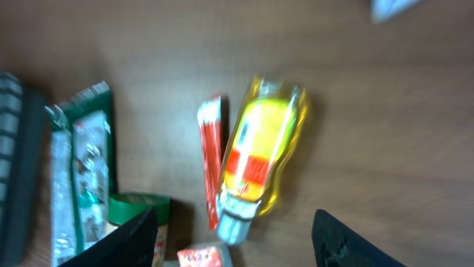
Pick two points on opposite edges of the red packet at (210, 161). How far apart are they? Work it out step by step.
Real span ≈ 14.9 cm
Endpoints: (209, 99), (212, 230)
Apparent span = sqrt((212 - 209)^2 + (230 - 99)^2) = 131 px
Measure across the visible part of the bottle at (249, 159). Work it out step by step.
Real span ≈ 5.6 cm
Endpoints: (226, 151), (281, 171)
Apparent span = sqrt((281 - 226)^2 + (171 - 151)^2) = 59 px
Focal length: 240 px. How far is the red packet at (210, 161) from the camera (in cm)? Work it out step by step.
Depth = focal length * real span / apparent span = 240 * 14.9 / 131 = 27.3 cm
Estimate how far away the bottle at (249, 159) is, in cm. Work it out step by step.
Depth = focal length * real span / apparent span = 240 * 5.6 / 59 = 22.8 cm
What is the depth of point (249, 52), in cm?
28.5
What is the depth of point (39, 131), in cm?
42.4
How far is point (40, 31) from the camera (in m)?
0.47
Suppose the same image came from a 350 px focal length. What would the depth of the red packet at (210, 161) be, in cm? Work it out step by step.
Depth = focal length * real span / apparent span = 350 * 14.9 / 131 = 39.8 cm
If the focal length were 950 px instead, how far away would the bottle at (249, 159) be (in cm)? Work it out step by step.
Depth = focal length * real span / apparent span = 950 * 5.6 / 59 = 90.2 cm
